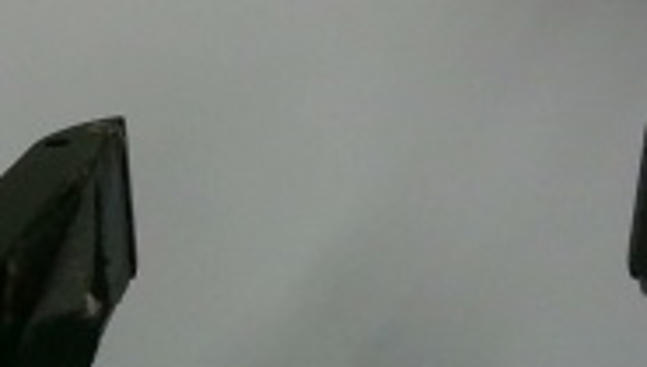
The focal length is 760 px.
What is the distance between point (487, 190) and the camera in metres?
0.200

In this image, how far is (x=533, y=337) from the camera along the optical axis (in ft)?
0.587

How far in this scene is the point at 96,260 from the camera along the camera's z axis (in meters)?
0.086

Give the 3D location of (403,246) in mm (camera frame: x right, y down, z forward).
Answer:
(20, 15, 190)

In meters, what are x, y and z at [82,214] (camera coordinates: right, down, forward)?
(-0.026, 0.003, 0.083)

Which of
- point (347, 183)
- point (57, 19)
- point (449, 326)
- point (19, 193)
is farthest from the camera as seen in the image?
point (57, 19)

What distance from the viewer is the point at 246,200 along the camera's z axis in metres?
0.194

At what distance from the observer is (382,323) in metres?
0.178

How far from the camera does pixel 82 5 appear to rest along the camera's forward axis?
0.229m

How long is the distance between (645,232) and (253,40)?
0.151 metres

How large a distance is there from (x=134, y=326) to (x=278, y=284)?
34 mm

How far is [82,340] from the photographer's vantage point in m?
0.083

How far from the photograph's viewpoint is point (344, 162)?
7.98 inches

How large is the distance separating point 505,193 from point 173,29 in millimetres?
108

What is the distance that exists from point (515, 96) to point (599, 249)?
0.051 metres

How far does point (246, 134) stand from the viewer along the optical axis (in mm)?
206

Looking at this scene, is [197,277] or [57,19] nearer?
[197,277]

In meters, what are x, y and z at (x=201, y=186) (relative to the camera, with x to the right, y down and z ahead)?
(-0.031, 0.001, 0.195)

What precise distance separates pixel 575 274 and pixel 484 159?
3.8 cm

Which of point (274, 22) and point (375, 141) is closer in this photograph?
point (375, 141)

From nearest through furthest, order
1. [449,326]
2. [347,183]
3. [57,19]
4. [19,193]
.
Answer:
[19,193], [449,326], [347,183], [57,19]

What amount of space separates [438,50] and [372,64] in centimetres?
2.2

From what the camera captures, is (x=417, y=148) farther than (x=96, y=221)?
Yes
